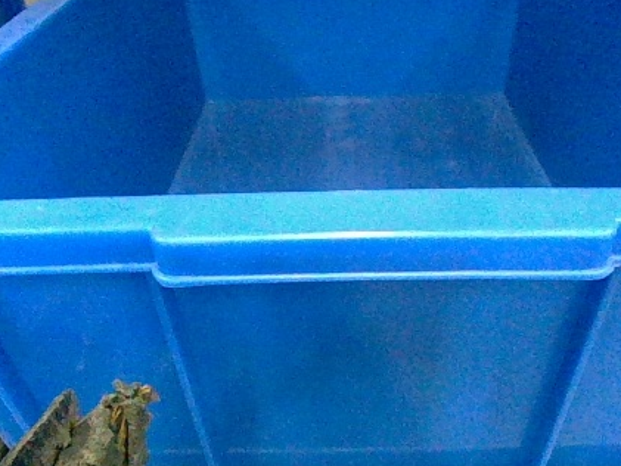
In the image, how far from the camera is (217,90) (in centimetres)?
61.5

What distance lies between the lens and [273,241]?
5.73 inches

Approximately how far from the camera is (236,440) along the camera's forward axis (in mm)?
224

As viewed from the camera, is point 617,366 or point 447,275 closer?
point 447,275

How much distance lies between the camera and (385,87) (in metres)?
0.61

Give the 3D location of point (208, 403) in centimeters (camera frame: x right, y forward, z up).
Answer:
(-3.6, 20.8, -6.1)

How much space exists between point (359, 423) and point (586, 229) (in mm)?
116

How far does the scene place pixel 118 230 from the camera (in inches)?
5.95

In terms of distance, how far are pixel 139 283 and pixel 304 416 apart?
8.4 cm

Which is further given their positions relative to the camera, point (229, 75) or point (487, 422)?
point (229, 75)

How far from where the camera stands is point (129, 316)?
0.18 meters

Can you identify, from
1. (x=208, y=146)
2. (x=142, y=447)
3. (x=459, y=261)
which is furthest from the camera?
(x=208, y=146)

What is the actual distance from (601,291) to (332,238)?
0.08 metres

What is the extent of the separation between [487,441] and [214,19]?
1.581ft

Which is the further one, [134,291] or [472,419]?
[472,419]

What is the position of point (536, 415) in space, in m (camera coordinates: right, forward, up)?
(0.083, 0.208, -0.067)

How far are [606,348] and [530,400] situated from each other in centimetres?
3.4

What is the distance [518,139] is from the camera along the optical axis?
525 mm

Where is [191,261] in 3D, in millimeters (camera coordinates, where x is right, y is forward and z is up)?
(-30, 150, -7)

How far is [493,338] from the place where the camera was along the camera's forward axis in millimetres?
181

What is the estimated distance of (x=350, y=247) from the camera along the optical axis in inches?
5.76

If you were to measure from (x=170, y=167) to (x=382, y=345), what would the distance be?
0.35m

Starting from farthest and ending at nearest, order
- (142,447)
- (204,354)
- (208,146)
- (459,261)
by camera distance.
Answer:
(208,146) → (204,354) → (459,261) → (142,447)
